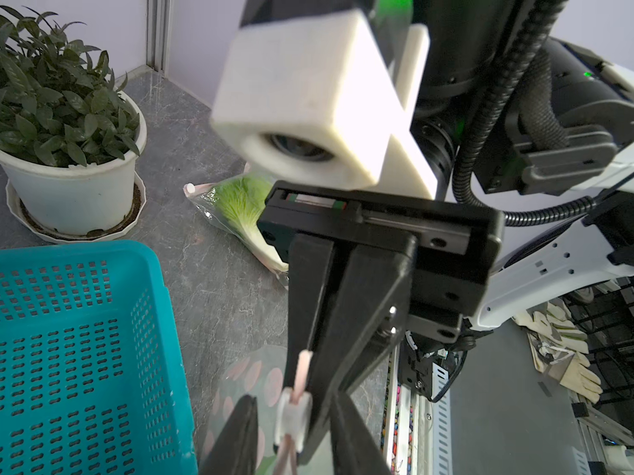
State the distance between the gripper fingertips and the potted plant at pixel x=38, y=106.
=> roughly 0.368 m
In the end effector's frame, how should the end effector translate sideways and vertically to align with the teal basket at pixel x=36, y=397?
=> left by 0.275 m, then down by 0.186 m
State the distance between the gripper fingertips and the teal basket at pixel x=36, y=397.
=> roughly 0.363 m
